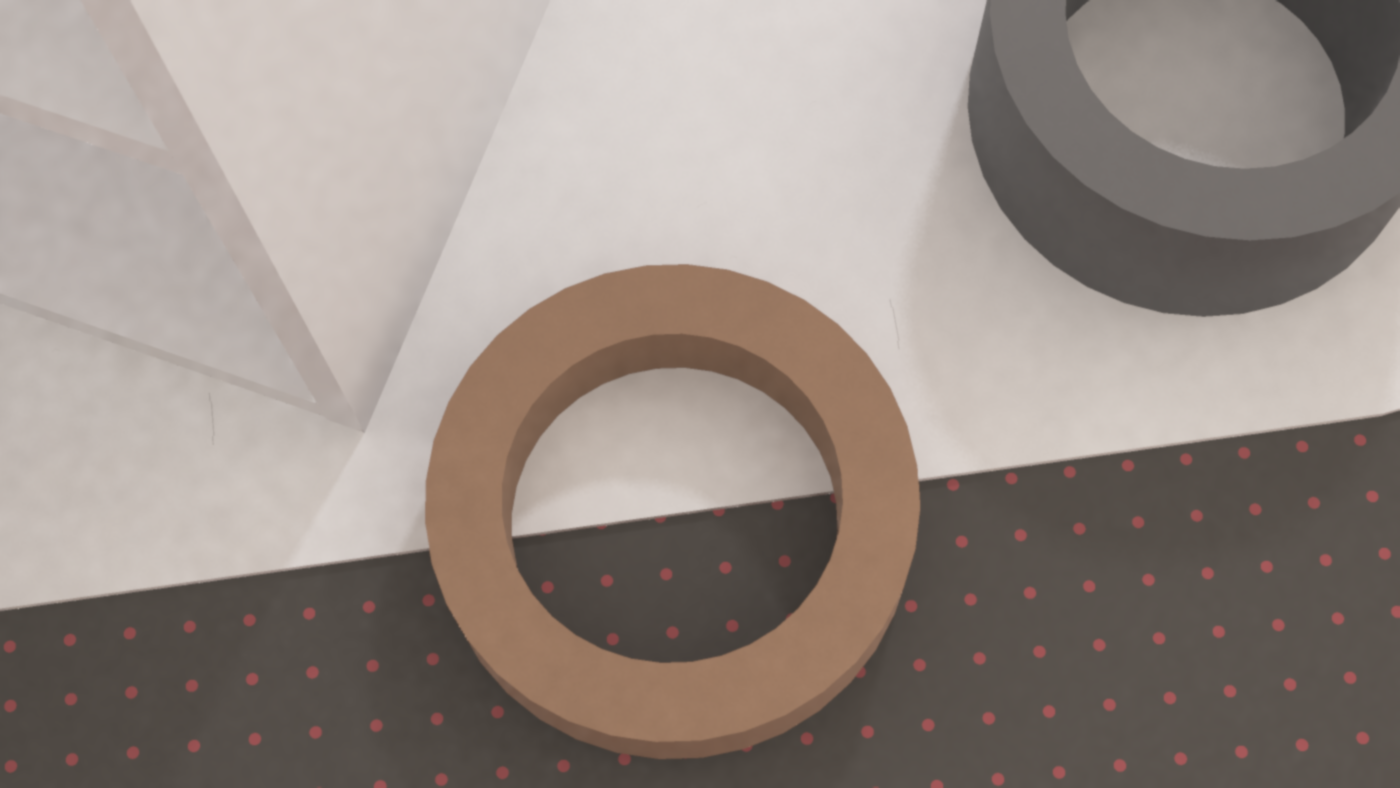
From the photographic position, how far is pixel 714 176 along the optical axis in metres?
0.527

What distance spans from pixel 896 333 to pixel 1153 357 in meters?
0.061

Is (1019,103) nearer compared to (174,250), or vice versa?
(1019,103)

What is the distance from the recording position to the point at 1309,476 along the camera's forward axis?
0.503 metres

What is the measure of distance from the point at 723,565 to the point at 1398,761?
0.158 meters

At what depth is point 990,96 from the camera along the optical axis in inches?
19.62

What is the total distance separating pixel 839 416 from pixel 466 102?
0.373 ft

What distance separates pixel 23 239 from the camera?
51.4 centimetres

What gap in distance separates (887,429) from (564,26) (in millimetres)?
140

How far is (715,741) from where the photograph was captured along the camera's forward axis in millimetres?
465

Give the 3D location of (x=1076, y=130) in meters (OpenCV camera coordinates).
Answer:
(0.084, -0.059, 0.477)

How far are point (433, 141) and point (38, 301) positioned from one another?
0.348ft

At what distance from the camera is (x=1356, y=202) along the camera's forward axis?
471 millimetres

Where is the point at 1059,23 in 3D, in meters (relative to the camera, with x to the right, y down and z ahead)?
(0.081, -0.084, 0.486)

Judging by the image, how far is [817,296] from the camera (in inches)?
20.36

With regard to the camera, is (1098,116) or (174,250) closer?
(1098,116)

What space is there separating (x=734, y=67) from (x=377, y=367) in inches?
4.67

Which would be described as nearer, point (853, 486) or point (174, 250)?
point (853, 486)

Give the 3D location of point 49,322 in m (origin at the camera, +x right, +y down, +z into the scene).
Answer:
(-0.157, -0.017, 0.517)

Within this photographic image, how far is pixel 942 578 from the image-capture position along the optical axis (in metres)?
0.497

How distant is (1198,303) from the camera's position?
1.661 ft
